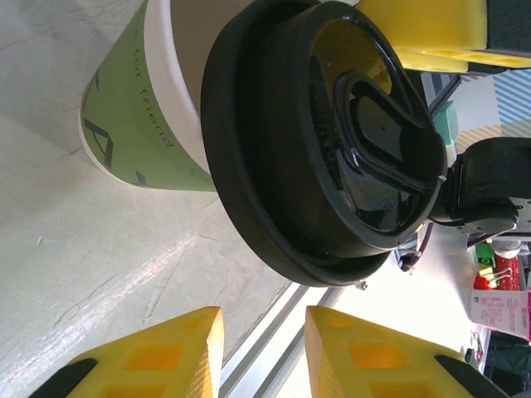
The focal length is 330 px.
**Question:** Would taping a card over the right half of the image leave the cup at (125, 124) mostly uncovered?
**Answer:** yes

**Question:** If the cup at (125, 124)'s image x-coordinate (increasing rightward) were mistakenly reported using the black lid at (332, 141)'s, would the value be too large or too small?
**Answer:** too large

